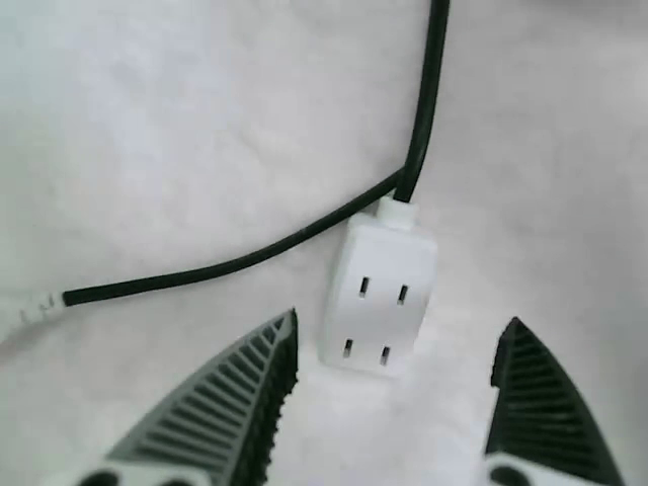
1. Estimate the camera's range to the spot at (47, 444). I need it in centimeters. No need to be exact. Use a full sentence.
The spot at (47, 444) has a depth from the camera of 18 cm.
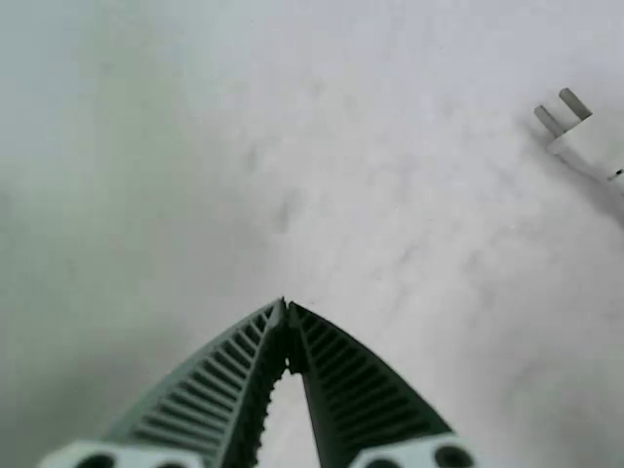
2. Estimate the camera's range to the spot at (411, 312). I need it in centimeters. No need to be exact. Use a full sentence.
The spot at (411, 312) has a depth from the camera of 15 cm.
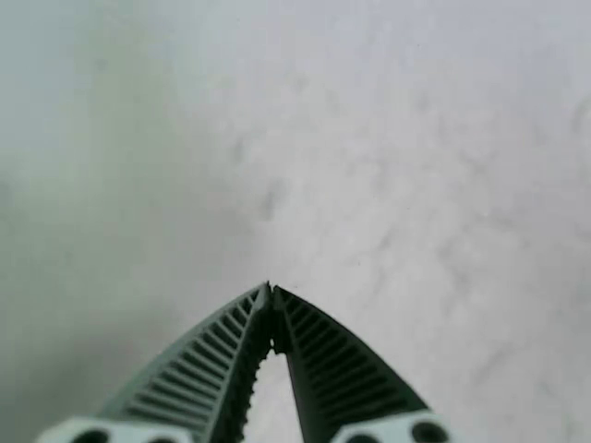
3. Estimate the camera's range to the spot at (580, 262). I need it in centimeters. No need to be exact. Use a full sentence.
The spot at (580, 262) has a depth from the camera of 16 cm.
